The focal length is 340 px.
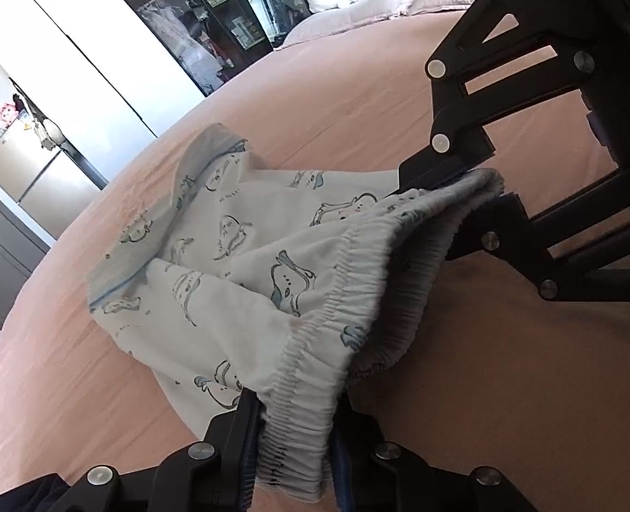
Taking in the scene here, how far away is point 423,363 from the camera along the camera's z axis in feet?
0.420

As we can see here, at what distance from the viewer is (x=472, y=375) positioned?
0.114m

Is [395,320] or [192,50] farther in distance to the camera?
[192,50]

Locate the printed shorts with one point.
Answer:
(242, 252)

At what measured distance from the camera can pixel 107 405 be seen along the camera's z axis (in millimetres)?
207

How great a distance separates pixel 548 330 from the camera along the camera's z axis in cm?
10.9

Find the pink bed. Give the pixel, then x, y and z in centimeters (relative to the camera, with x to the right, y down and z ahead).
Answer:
(352, 88), at (4.9, -21.2, 38.5)

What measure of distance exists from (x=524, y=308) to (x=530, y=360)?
2.4 centimetres

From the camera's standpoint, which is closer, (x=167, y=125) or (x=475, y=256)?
(x=475, y=256)

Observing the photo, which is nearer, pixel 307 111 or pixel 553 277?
pixel 553 277

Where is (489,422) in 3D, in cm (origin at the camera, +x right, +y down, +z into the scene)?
(6.5, 5.7, 9.9)

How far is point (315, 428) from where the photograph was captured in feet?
0.274

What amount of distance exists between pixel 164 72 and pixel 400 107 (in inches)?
70.31

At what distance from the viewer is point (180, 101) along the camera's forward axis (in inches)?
65.09

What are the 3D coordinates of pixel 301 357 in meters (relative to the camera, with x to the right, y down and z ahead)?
(-0.004, 0.029, 0.091)

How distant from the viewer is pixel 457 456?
9.5 cm

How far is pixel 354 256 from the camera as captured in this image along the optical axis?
99mm

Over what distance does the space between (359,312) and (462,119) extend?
2.49 inches

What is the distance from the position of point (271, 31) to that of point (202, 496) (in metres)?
2.291
